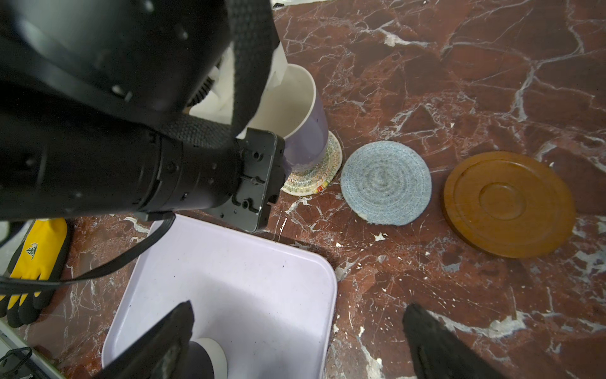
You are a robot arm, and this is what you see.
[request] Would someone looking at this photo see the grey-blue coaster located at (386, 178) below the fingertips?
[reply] No.
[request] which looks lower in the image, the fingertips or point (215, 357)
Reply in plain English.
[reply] In the image, point (215, 357) appears lower than the fingertips.
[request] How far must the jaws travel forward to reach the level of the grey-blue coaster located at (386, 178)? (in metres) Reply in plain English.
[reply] Counting only the direction the gripper points, the grey-blue coaster located at (386, 178) is ahead of the jaw tips by 0.189 metres.
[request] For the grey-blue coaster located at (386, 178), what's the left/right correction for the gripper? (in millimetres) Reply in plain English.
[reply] For the fingers to line up with the grey-blue coaster located at (386, 178), the hand should shift 113 millimetres to the right.
